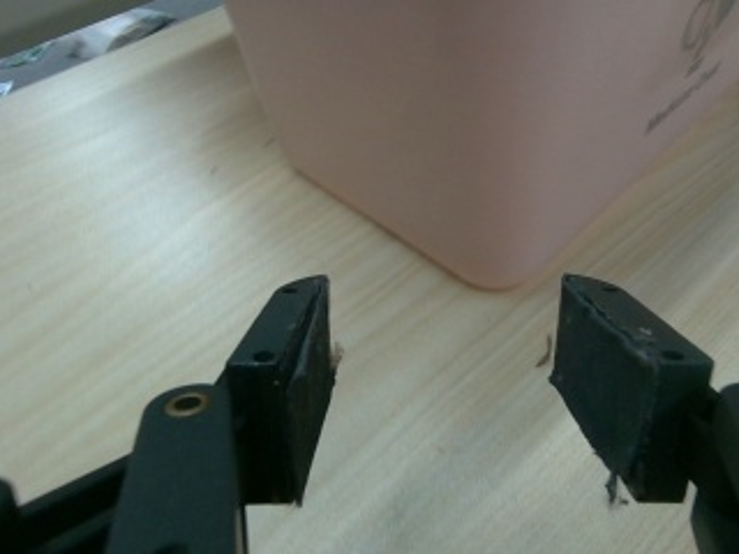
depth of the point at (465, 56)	11.3 centimeters
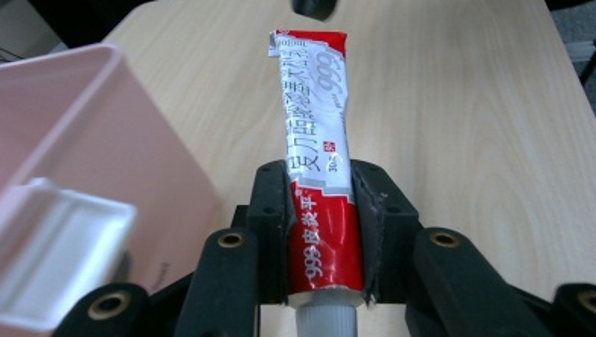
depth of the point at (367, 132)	25.3 centimeters
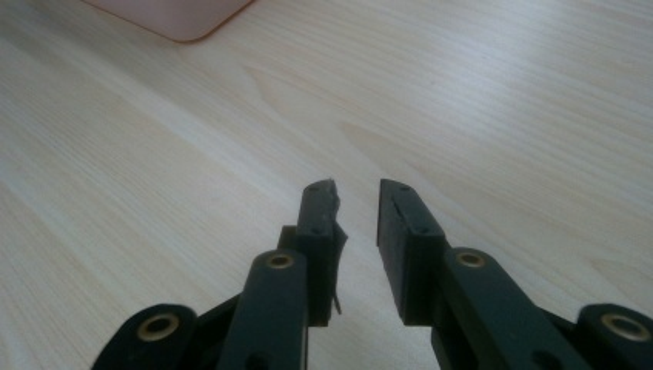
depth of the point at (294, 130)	19.3 centimeters
